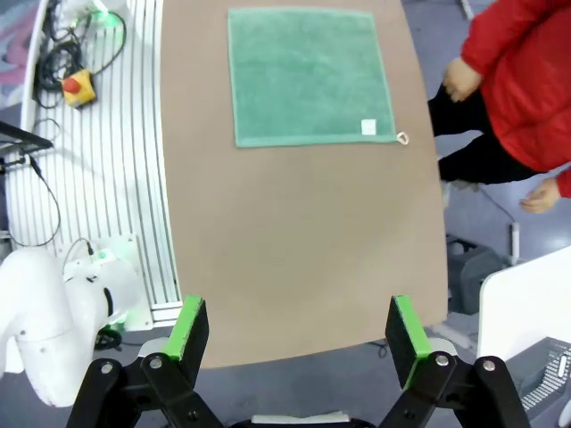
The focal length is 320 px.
How far from the camera would you say point (x=504, y=50) is, in millimeters?
=> I'd say 579 mm.
Roughly how far is point (x=560, y=182) from the towel located at (x=308, y=75) in the actual scene, in millimeters?
=> Around 787 mm.
How much distance separates the camera from the towel located at (x=308, y=75), in millimeters?
=> Approximately 641 mm.
For this image, determine the depth of point (x=45, y=142). (Unit: millimeters)
=> That's 610 mm.
